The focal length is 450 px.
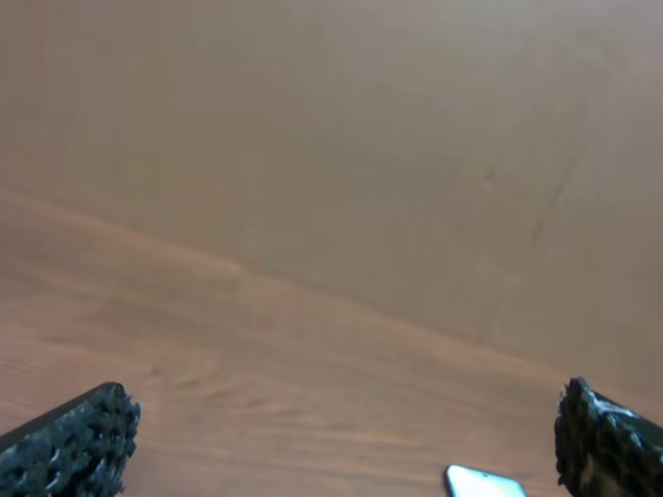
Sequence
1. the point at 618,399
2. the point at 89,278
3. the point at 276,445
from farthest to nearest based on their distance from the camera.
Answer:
the point at 618,399, the point at 89,278, the point at 276,445

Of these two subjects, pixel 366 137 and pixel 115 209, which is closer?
pixel 366 137

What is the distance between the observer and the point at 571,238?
2.010 feet

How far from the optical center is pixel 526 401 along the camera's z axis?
21.69 inches

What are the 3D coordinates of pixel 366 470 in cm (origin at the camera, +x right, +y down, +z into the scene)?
(2.9, 18.3, 36.7)

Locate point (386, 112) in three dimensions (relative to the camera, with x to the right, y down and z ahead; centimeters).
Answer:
(6.9, -17.1, 56.2)

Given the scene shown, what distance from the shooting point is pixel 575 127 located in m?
0.559

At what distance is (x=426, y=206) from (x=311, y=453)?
0.357 metres

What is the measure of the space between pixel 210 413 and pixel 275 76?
39.2 centimetres

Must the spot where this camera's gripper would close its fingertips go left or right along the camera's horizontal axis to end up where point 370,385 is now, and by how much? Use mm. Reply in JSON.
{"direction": "right", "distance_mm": 39}

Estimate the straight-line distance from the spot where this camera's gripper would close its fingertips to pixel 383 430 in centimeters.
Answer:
35.3

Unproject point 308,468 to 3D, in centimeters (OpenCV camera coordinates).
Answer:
(-1.7, 17.2, 35.0)

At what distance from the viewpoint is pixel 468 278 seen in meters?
0.639

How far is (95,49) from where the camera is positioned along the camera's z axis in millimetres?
554

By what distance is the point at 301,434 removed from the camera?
38.1cm

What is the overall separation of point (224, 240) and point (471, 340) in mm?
388

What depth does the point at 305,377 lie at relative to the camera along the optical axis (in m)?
0.450

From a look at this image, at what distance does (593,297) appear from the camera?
64.5cm

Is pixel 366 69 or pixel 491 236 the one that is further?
pixel 491 236

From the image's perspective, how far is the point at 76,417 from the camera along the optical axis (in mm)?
79

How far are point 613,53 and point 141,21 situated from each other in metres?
0.571

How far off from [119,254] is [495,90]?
1.641 feet

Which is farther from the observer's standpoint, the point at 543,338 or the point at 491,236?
the point at 543,338

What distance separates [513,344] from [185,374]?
494mm

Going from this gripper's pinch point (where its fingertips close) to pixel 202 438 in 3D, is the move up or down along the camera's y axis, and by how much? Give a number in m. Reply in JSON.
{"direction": "down", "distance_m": 0.110}

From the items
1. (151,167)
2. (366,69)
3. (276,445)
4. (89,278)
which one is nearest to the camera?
(276,445)

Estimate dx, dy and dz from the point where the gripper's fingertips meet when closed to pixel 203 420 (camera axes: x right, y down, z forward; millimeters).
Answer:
(-104, 103, 264)
